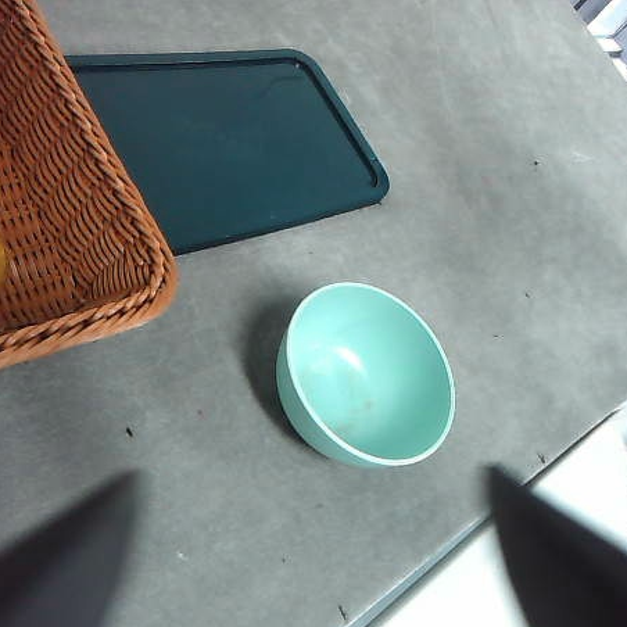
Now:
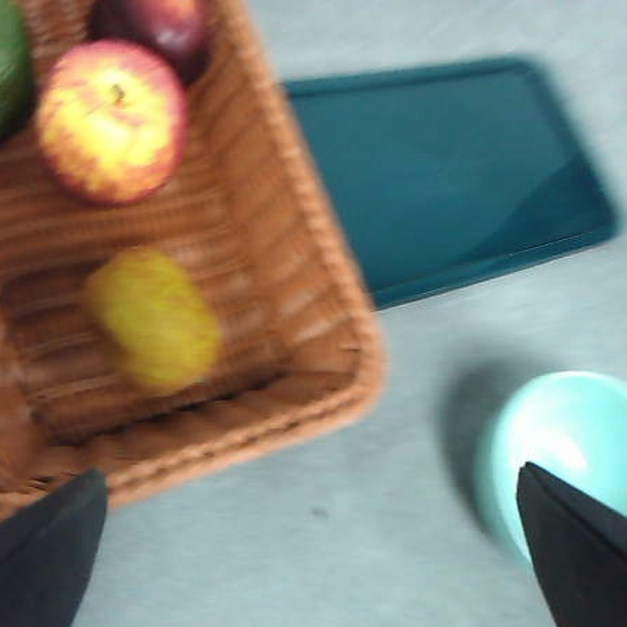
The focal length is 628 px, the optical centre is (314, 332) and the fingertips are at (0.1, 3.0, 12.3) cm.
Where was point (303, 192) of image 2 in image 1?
[84, 128]
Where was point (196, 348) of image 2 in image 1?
out of view
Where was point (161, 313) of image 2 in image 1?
out of view
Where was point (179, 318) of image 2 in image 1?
out of view
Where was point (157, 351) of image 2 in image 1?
out of view
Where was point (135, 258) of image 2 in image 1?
out of view
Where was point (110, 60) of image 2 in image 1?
out of view
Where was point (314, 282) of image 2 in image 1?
[102, 211]
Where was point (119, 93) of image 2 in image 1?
out of view
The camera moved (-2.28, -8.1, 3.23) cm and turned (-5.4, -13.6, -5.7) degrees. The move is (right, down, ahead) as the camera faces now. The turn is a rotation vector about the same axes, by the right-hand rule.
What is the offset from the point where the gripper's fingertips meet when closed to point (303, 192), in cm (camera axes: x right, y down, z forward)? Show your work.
Same point in image 1: (84, 128)
Lens distortion: small
Without the rotation = (84, 128) rotated by (5.4, 13.6, 5.7) degrees = (260, 59)
Parallax in y = 59 - 192 = -133 px
Pixels from centre = 59 - 332 = -273 px
Depth = (focal length * move down - pixels from centre * move ahead) / parallax = (628 * (-8.1) - (-273) * 3.23) / (-133) = (-5086.8 - (-881.79)) / (-133) = -4205.01 / (-133) = 31.6 cm
Right of the camera = (x - centre x) * depth / focal length = (303 - 314) * 31.6 / 628 = -0.6 cm
Down from the camera = (y - centre y) * depth / focal length = (192 - 332) * 31.6 / 628 = -7.0 cm
From the fingertips = (right, down, depth) - fingertips = (-0.6, -7.0, 31.6) - (0.1, 3.0, 12.3) = (-0.7, -10.0, 19.3) cm
If I closed now, would that point be between the fingertips? no
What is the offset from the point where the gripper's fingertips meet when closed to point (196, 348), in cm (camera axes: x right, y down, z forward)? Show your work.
Same point in image 1: out of view, so can't triangulate
Estimated depth: about 29.0 cm
Right of the camera = (x - centre x) * depth / focal length = (196 - 314) * 29.0 / 628 = -5.4 cm
Down from the camera = (y - centre y) * depth / focal length = (348 - 332) * 29.0 / 628 = 0.7 cm
From the fingertips = (right, down, depth) - fingertips = (-5.4, 0.7, 29.0) - (0.1, 3.0, 12.3) = (-5.5, -2.3, 16.7) cm
If I closed now, would that point be between the fingertips? no
